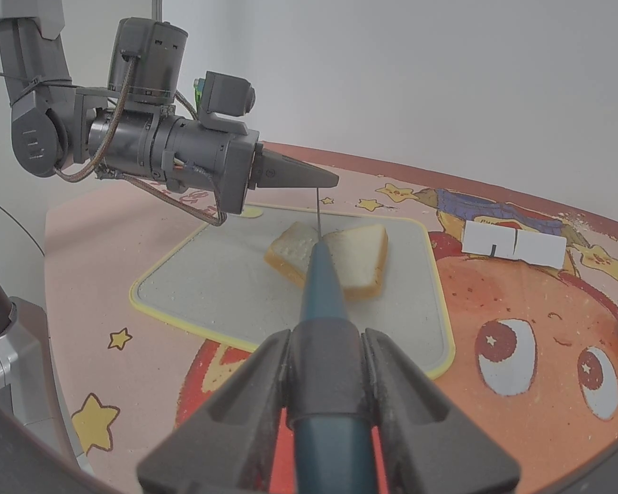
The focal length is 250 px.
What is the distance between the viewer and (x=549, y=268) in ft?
0.63

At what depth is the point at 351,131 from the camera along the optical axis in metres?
0.53

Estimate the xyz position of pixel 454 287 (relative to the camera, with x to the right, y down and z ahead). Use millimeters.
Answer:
(125, 38, 193)

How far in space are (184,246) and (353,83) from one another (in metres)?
0.48

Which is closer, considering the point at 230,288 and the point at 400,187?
the point at 230,288

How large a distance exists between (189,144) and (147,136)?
3.4 centimetres

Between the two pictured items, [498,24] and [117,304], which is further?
[498,24]

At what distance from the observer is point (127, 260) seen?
0.768 feet

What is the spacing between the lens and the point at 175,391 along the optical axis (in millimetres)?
132

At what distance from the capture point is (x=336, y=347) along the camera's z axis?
81 mm

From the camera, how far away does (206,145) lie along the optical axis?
15.8cm

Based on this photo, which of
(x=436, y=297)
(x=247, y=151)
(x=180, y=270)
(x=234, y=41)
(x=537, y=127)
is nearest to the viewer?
(x=247, y=151)

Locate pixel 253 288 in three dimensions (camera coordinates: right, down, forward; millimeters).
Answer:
(-45, 34, 201)

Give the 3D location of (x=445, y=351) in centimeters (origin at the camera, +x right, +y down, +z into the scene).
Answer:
(8.7, 7.1, 14.3)

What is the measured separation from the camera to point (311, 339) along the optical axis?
0.279ft

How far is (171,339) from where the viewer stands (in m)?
0.16

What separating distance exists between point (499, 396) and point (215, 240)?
27.7 centimetres

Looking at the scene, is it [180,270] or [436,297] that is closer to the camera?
[436,297]

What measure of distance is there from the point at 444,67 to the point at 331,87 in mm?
263

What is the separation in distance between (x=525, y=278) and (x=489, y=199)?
20.7cm

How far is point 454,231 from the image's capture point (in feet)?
0.87

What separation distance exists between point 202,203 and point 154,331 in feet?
0.72

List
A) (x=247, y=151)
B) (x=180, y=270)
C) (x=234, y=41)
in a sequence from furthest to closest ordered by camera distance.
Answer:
(x=234, y=41), (x=180, y=270), (x=247, y=151)
